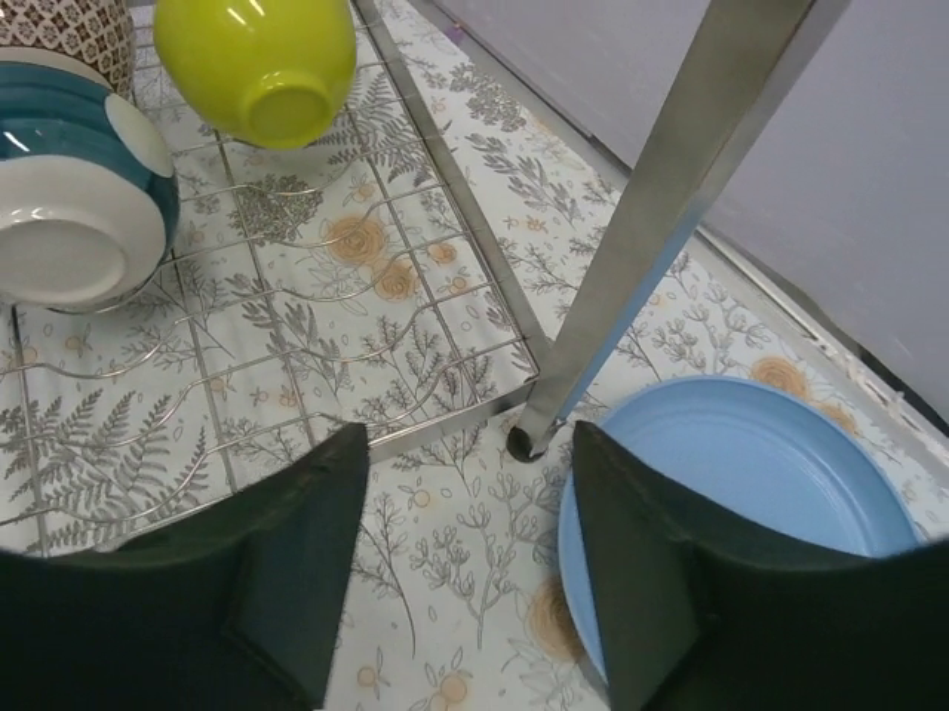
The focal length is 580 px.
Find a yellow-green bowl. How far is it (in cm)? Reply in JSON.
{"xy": [264, 67], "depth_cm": 29.7}
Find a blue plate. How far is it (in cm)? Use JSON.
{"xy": [746, 445], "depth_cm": 33.6}
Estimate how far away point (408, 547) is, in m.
0.306
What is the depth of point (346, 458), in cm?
12.2
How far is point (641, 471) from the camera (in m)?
0.108
